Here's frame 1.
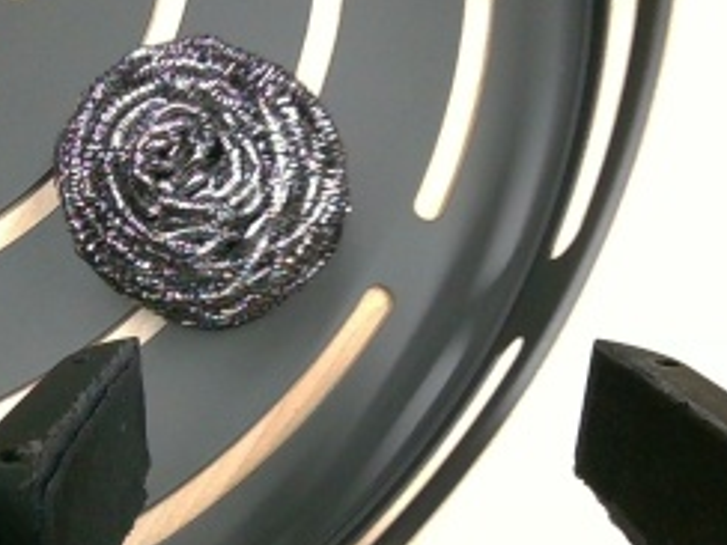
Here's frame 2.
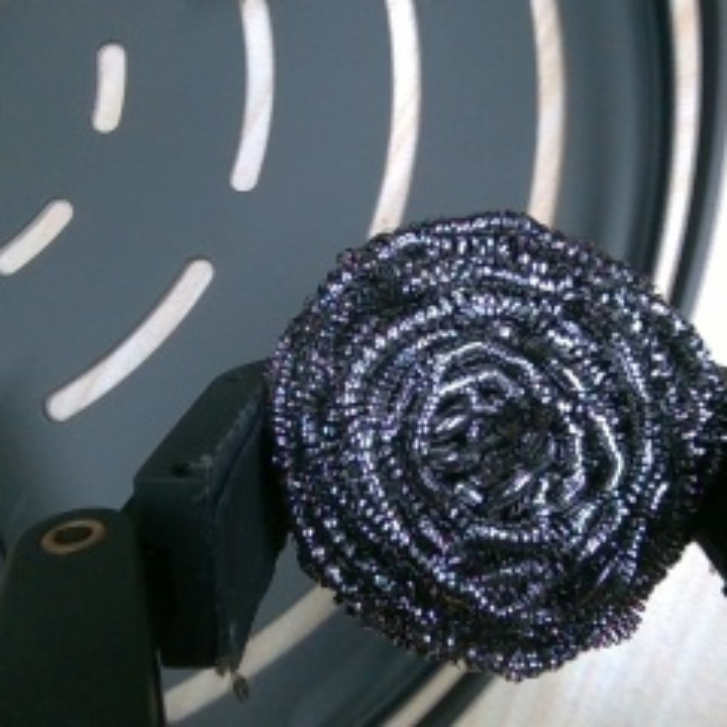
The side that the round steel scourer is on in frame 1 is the left.
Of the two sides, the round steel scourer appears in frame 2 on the right.
